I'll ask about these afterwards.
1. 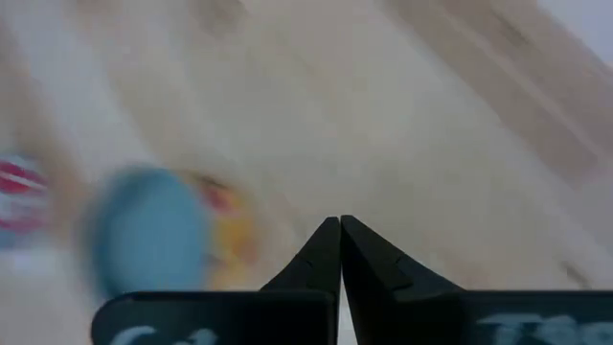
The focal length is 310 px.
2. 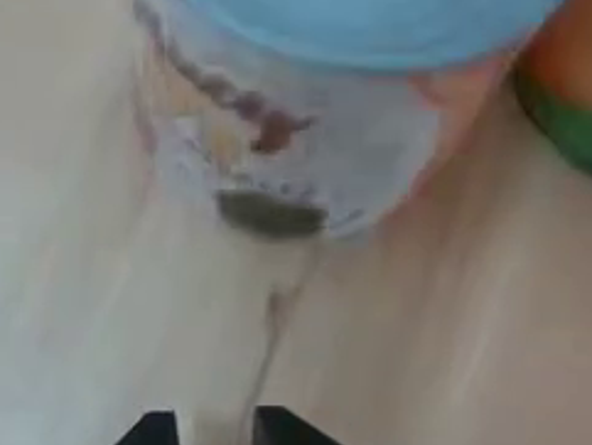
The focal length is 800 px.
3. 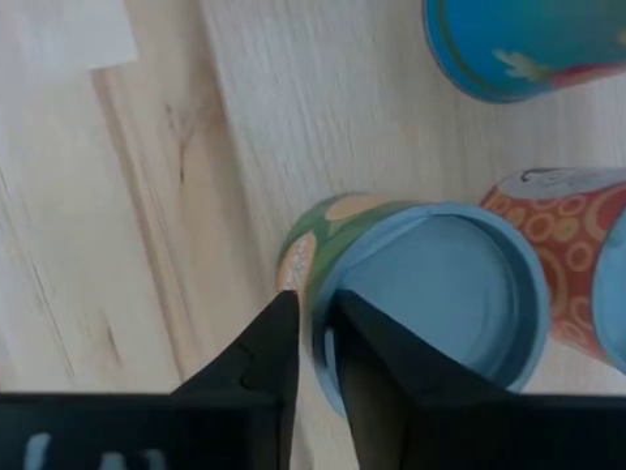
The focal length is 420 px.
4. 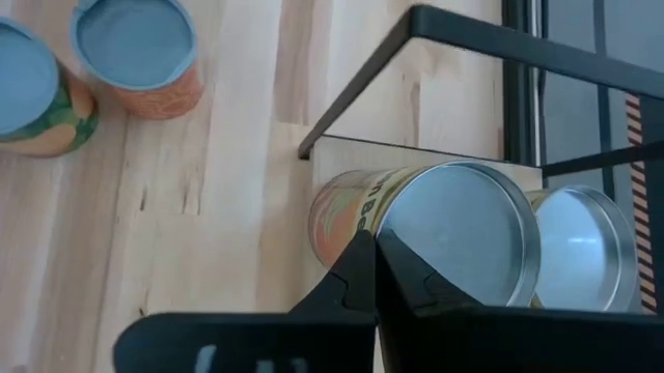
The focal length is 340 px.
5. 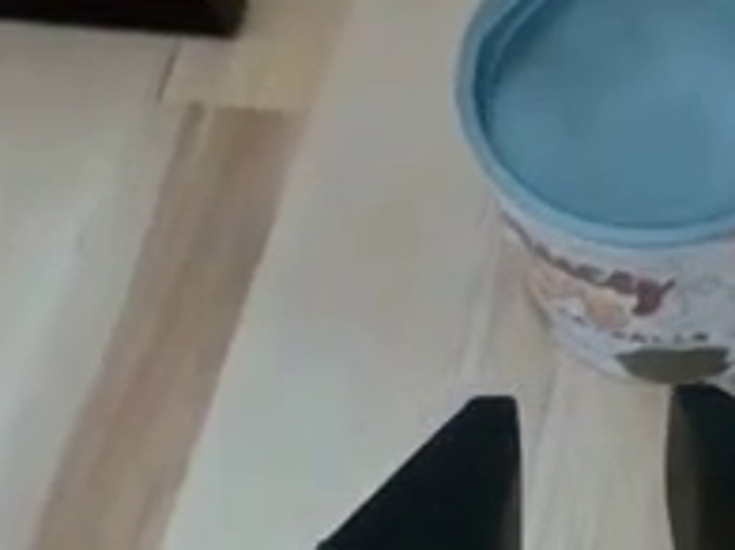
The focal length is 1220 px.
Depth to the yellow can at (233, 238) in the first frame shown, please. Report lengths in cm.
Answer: 14.3
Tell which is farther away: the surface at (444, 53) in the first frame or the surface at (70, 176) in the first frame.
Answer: surface at (70, 176) in the first frame
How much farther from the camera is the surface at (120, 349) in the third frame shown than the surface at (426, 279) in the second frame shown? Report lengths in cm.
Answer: 3.2
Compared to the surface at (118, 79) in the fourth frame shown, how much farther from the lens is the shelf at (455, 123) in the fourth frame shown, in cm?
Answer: 13.0
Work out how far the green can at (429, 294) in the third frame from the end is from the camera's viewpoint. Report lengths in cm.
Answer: 11.8
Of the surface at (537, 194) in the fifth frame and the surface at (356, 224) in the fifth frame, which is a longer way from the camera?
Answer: surface at (356, 224) in the fifth frame
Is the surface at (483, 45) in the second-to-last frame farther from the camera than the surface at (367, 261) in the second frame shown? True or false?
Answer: False
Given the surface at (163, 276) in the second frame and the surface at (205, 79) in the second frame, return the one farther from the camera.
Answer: surface at (163, 276) in the second frame
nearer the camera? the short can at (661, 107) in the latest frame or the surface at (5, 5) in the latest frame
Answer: short can at (661, 107) in the latest frame
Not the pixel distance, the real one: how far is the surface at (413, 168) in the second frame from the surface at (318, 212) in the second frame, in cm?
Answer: 1.7
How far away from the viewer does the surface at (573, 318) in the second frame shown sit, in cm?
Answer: 15.4
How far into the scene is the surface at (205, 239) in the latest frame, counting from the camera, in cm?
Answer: 26.6
